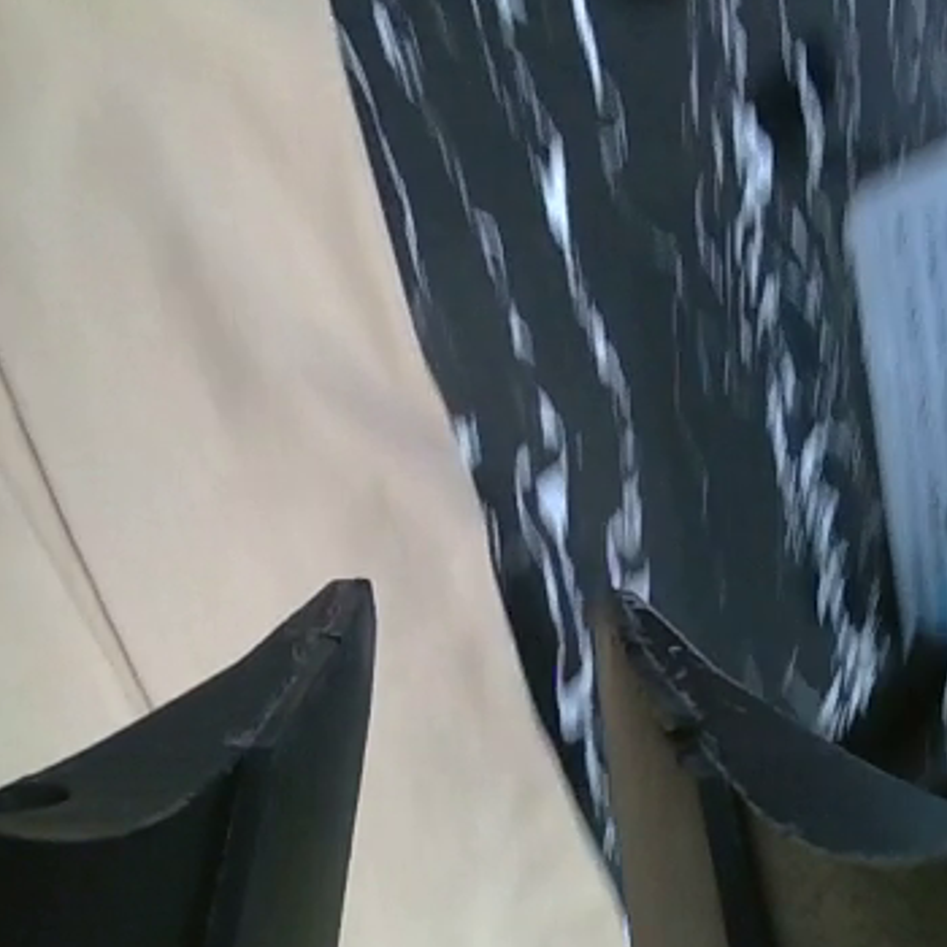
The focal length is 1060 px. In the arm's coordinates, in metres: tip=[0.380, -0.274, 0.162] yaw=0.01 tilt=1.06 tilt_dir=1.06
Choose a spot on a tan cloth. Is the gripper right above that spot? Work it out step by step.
Tan cloth: pixel (25, 374)
Going straight down, the gripper lands at: (83, 547)
Gap right in the image ≈ -0.015 m
Gap up in the image ≈ 0.042 m
Image right, in the arm's axes = (cos(yaw), sin(yaw)) = (cos(0.01), sin(0.01)) = (1.000, 0.010)
Image up, in the arm's axes = (-sin(yaw), cos(yaw)) = (-0.010, 1.000)
Move = gap right * image right + gap up * image up = -0.015 * (1.000, 0.010) + 0.042 * (-0.010, 1.000) = (-0.015, 0.042) m
Target = tip + move = (0.380, -0.274) + (-0.015, 0.042) = (0.365, -0.232) m
Length of the move = sqrt((-0.015)^2 + 0.042^2) = 0.045 m
Lined up (within 0.02 m)? 0.045 >= 0.02, so no
